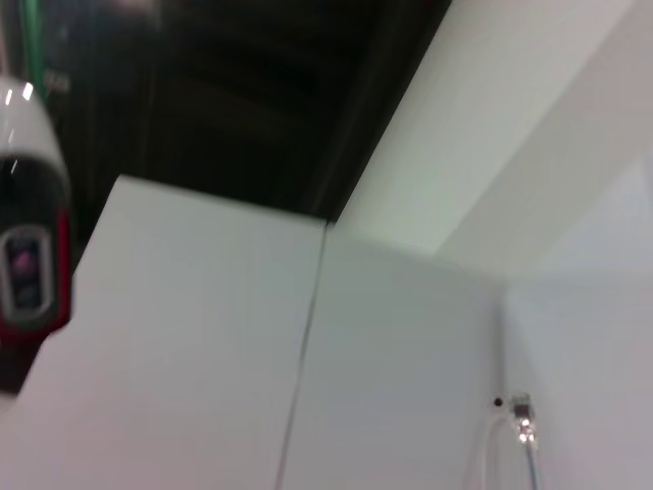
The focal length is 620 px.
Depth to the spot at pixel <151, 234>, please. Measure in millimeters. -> Roughly 1030 mm from the viewpoint.
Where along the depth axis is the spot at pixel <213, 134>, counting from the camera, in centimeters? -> Roughly 403.3 cm from the viewpoint.
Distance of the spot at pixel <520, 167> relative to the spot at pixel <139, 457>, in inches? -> I get 44.1 in.
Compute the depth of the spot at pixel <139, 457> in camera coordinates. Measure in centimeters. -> The spot at pixel <139, 457> sits about 84.3 cm away.
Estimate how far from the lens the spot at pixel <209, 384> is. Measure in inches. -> About 36.2 in.
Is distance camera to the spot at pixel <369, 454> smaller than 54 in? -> Yes
